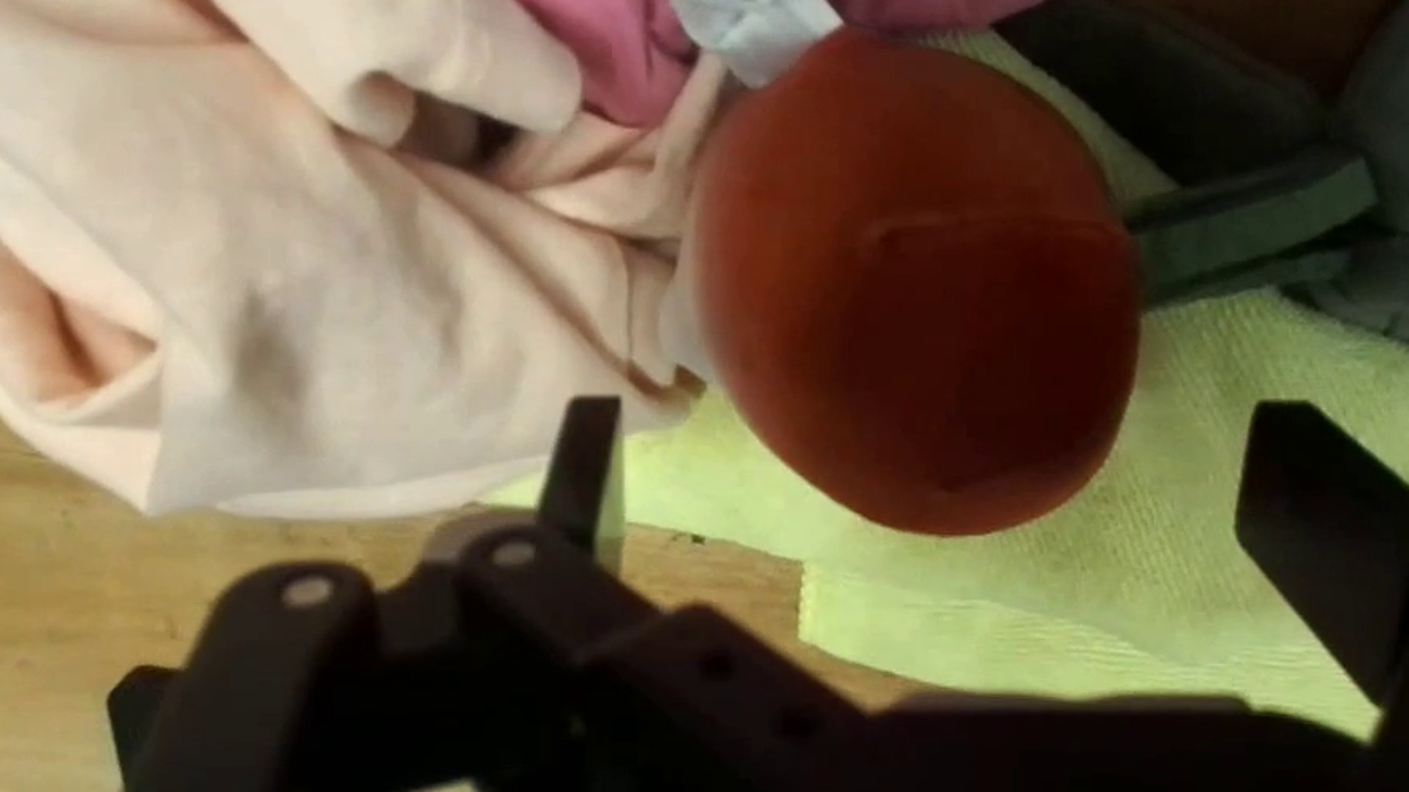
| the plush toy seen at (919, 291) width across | 6.7 cm. |
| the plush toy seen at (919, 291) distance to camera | 15.8 cm. |
